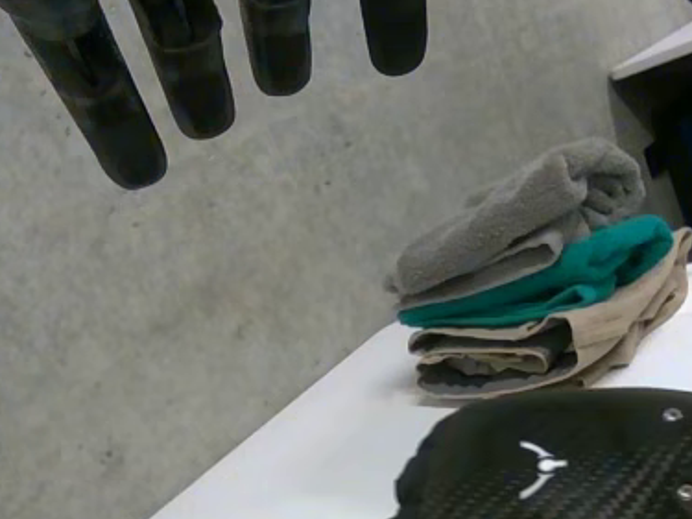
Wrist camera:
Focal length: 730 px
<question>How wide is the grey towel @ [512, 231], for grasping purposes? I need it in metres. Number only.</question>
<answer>0.075</answer>
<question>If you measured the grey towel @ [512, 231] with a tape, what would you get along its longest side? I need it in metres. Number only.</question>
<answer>0.236</answer>
